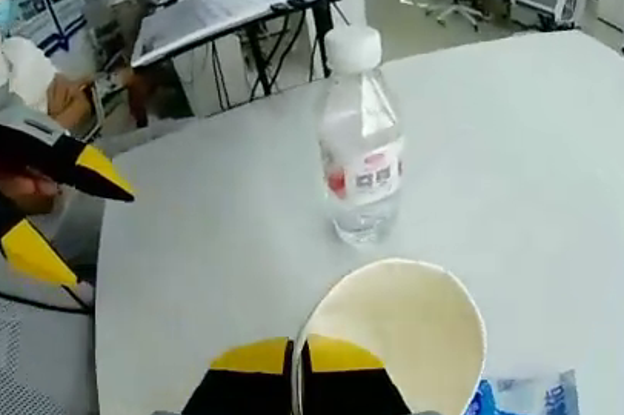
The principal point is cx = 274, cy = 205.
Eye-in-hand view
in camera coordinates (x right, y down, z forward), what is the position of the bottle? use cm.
(4.2, -3.8, 18.6)

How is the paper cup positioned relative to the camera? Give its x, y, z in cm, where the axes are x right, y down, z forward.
(4.6, 4.4, 10.8)

